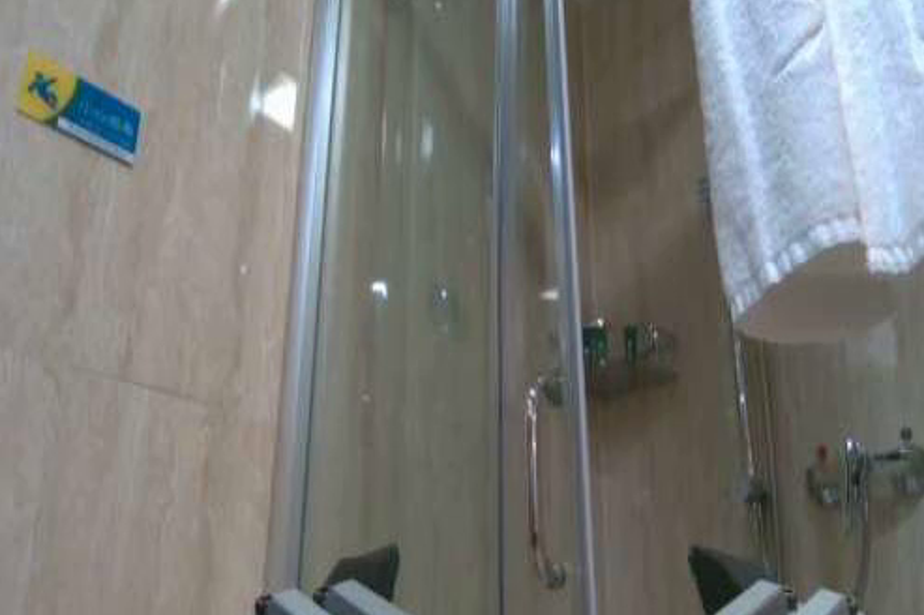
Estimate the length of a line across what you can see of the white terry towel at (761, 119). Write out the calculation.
Real size ≈ 11.2 cm
Edges: (706, 131), (840, 103)
Size in pixels = √((840 - 706)² + (131 - 103)²) = 137 px
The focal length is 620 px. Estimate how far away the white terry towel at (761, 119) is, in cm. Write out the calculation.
Depth = focal length × real size / size in pixels = 620 × 11.2 / 137 = 50.7 cm
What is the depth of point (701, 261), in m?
1.40
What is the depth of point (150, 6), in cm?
80.2
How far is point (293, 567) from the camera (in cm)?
77.3
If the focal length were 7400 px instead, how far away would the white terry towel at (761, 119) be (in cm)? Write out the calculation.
Depth = focal length × real size / size in pixels = 7400 × 11.2 / 137 = 605.0 cm
